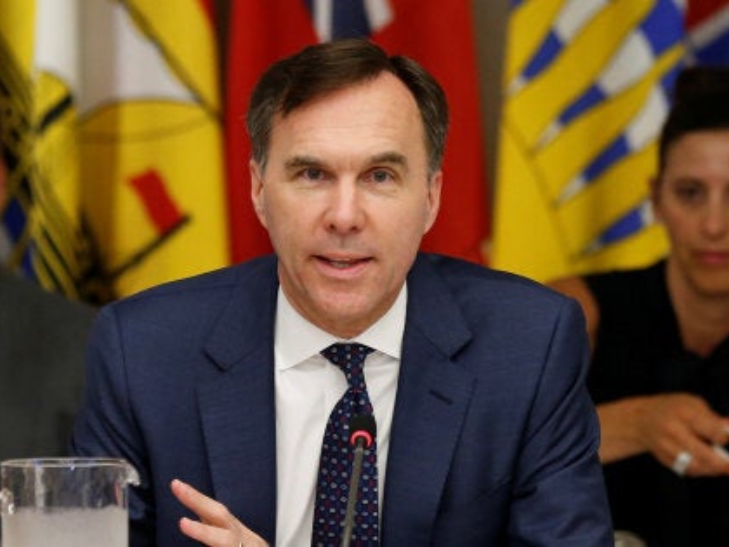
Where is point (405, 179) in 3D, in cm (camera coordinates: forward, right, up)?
(454, 6, 15)

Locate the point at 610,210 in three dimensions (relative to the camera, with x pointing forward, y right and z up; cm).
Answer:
(703, 60, 15)

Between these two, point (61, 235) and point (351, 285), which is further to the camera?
point (61, 235)

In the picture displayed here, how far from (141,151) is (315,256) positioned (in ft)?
8.99

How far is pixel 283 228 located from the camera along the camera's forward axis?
4550mm

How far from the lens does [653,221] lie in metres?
6.99

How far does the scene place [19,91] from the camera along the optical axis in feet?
22.6

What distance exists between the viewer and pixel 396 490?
4363 millimetres

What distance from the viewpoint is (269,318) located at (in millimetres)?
4693

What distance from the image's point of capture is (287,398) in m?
4.62

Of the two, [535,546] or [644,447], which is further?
[644,447]

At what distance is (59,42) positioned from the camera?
22.8ft

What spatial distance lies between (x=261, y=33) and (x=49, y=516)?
4.09 metres

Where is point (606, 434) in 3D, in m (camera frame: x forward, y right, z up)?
(6.85, 0.58, -0.39)

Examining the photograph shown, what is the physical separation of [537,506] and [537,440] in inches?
6.1

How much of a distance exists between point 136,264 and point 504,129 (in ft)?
3.20

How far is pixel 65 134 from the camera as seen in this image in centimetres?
687

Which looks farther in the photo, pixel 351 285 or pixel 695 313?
pixel 695 313

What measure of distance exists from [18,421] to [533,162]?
4.68 feet

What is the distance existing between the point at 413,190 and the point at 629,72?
250cm

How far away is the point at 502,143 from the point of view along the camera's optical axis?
7044 millimetres
